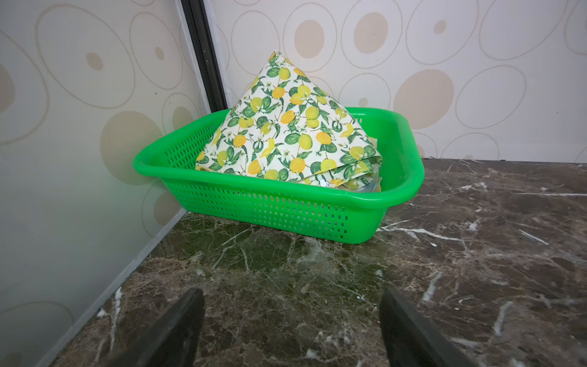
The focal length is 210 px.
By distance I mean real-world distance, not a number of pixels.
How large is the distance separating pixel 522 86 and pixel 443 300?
40.8 centimetres

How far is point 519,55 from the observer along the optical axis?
13.56 inches

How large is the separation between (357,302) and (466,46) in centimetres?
43.3

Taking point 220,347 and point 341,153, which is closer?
point 220,347

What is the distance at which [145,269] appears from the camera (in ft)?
0.84

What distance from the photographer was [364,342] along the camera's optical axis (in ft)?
0.58

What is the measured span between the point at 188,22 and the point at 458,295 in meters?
0.57

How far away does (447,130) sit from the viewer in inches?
16.68

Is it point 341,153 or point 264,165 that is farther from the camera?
point 264,165

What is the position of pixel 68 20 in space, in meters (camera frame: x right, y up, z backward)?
(-0.259, 0.177, -0.238)

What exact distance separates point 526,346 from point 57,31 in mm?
537

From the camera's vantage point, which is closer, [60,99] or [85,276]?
[60,99]

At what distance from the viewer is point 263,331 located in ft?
0.63

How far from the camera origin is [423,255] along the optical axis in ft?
0.79

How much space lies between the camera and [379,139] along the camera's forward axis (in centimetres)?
36.3

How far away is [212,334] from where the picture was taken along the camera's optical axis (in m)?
0.19

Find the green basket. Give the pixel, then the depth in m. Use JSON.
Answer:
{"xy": [286, 209], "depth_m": 0.240}

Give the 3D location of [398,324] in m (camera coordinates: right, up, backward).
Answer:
(0.041, -0.051, -0.079)

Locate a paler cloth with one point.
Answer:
(368, 188)
